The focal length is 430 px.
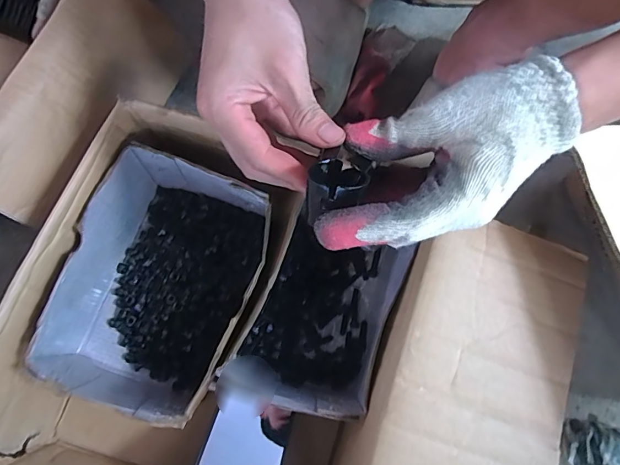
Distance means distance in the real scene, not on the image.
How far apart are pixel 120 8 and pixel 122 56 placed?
0.147 ft

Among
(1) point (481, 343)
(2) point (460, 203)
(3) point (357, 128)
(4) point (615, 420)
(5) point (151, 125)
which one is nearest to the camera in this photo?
(2) point (460, 203)

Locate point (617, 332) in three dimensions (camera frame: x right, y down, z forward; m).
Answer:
(0.341, 0.111, 0.479)

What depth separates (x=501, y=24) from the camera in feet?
1.287

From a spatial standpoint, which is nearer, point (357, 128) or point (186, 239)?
point (357, 128)

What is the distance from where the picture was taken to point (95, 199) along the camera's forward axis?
37.3 cm

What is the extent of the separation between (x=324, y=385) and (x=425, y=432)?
0.139 meters

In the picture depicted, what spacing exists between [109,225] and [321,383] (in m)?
0.254

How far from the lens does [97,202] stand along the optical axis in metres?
0.375

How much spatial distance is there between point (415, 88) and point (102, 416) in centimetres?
51.4

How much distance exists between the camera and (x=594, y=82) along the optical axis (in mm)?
239

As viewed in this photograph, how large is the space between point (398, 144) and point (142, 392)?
34.8cm

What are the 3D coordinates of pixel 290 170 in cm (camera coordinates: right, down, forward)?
(-1.2, -3.9, 27.1)

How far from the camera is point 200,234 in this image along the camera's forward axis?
1.483ft

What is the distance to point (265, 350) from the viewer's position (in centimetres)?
43.0

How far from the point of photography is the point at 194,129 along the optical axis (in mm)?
391

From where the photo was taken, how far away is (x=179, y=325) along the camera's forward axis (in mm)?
426

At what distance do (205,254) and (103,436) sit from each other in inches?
7.99

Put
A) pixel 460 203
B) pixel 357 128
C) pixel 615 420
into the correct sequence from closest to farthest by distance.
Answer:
pixel 460 203 → pixel 357 128 → pixel 615 420

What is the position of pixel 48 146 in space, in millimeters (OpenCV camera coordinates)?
(-241, -79, 398)

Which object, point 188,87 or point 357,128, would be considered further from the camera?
point 188,87

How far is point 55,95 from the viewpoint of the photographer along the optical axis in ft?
1.301

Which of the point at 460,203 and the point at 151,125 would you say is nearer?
the point at 460,203
